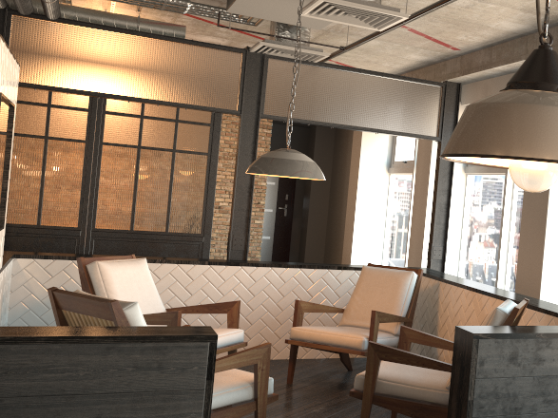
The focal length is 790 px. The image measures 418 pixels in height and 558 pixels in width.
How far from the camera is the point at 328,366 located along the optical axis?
23.1 ft

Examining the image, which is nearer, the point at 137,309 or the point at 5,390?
the point at 5,390

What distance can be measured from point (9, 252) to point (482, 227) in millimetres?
4412

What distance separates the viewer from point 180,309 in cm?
637

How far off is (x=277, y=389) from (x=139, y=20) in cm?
399

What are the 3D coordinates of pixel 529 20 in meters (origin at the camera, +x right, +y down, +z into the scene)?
(2.03, -1.62, 6.51)

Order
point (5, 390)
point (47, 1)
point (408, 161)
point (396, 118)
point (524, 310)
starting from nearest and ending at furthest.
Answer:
1. point (5, 390)
2. point (524, 310)
3. point (47, 1)
4. point (396, 118)
5. point (408, 161)

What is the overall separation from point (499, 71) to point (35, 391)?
5714 millimetres

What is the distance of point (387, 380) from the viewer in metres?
4.67

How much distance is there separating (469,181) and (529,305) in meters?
4.13

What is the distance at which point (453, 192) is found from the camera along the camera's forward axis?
917 cm

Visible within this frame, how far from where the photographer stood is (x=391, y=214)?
1182 centimetres

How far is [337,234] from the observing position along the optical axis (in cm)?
1391

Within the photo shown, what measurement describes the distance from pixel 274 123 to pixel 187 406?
38.8 ft

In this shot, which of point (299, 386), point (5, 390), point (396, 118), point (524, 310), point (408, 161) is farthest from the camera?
point (408, 161)

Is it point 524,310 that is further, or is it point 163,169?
point 163,169

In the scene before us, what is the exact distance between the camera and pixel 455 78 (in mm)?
8745

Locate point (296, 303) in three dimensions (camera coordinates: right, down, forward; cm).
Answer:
(14, 72, 638)

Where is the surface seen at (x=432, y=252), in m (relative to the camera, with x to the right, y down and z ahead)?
(1.54, 0.45, 8.32)

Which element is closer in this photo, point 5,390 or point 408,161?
point 5,390

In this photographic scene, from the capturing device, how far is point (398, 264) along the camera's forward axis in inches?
446

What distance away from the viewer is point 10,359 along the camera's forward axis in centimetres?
355

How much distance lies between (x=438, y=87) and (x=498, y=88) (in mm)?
635
